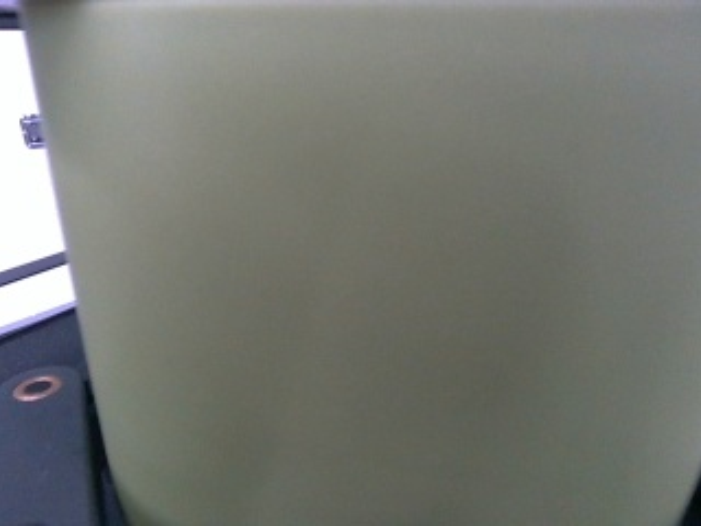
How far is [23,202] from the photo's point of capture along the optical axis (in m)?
1.416

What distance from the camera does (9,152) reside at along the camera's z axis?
1.367 metres

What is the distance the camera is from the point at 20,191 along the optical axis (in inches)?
55.30

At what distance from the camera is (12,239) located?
1.411m

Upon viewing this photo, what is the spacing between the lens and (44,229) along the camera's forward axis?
147.6cm

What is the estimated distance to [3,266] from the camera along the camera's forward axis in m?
1.409

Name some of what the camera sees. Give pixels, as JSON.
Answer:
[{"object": "cup", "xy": [391, 264]}]

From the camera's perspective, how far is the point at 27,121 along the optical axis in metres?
1.393
